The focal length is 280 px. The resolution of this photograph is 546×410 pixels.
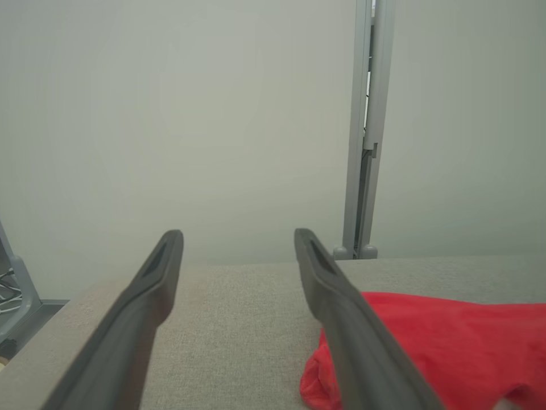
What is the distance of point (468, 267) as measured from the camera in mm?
428

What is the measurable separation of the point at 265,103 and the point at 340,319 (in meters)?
0.611

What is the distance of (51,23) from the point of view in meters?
0.555

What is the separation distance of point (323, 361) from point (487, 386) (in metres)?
0.106

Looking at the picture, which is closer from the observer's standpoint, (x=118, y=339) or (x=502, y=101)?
(x=118, y=339)

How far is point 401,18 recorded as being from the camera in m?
0.584

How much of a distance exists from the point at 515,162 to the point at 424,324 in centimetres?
63.3

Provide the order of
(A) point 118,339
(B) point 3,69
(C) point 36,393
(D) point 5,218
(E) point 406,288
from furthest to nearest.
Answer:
(D) point 5,218 > (B) point 3,69 > (E) point 406,288 > (C) point 36,393 > (A) point 118,339

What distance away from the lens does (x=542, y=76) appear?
0.616m

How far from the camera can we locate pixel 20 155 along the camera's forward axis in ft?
2.132

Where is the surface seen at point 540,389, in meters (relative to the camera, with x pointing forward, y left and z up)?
(0.185, -0.177, -0.122)

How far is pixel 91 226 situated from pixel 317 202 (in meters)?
0.612

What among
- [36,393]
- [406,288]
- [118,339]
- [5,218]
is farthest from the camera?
[5,218]

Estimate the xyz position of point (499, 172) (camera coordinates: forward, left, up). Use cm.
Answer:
(68.7, -52.3, 7.5)

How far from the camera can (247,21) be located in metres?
0.573

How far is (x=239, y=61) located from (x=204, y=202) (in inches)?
13.01

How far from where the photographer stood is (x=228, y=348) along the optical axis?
0.279 meters

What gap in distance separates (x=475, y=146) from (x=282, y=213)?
1.506 feet

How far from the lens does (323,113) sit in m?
0.636

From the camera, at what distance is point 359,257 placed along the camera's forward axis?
77.2 cm

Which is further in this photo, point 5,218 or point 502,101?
point 5,218

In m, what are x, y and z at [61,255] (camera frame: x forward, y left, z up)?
(0.755, 0.624, -0.148)

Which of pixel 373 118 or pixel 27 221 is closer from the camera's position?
pixel 373 118
